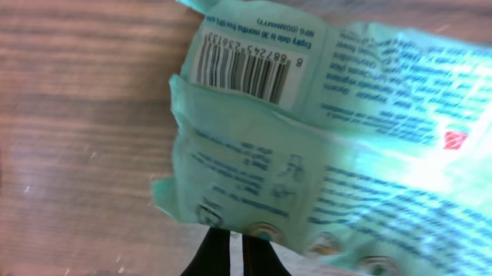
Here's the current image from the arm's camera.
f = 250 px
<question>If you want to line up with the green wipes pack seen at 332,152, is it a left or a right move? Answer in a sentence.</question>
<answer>To reach the green wipes pack seen at 332,152, the hand has to go right.</answer>
